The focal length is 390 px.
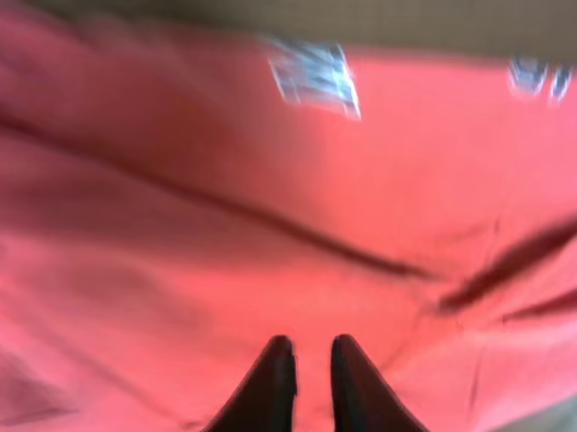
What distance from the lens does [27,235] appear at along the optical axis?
0.16 m

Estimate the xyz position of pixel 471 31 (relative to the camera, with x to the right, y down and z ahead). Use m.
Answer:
(0.110, -0.111, 0.226)

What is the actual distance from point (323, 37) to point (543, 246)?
7.40 inches

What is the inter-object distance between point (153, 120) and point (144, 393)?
0.400 feet

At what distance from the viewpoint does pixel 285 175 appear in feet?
0.64

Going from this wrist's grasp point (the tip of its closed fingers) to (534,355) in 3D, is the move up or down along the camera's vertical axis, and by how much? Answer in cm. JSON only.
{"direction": "down", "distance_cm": 5.6}

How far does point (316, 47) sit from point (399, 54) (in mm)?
49

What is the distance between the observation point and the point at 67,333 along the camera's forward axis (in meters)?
0.17

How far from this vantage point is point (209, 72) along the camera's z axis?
0.589 feet

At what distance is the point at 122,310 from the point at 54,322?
0.03m

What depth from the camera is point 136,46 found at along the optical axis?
0.557 ft

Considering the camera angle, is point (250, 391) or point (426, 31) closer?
point (250, 391)

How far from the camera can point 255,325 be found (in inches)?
7.46

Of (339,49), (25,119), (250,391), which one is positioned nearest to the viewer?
(250,391)

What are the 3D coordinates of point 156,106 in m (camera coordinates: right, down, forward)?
(-0.058, -0.048, 0.175)

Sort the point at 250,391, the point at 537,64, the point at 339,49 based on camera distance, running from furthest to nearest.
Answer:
1. the point at 537,64
2. the point at 339,49
3. the point at 250,391

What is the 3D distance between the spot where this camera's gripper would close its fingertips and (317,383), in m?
0.11

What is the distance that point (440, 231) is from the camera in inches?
8.58

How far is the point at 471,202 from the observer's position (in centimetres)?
22.2

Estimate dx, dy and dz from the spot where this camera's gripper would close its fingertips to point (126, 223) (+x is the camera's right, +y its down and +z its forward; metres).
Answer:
(-0.075, -0.031, 0.078)

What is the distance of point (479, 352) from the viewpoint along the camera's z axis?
0.23 metres

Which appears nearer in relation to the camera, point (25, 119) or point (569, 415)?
point (25, 119)

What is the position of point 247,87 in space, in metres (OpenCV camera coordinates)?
(-0.019, -0.061, 0.185)

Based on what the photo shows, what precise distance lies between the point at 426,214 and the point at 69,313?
0.590ft

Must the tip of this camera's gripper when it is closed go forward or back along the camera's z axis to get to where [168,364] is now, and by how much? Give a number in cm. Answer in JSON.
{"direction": "forward", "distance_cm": 8.4}

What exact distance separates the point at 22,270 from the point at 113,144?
6.2 cm

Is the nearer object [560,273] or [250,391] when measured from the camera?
[250,391]
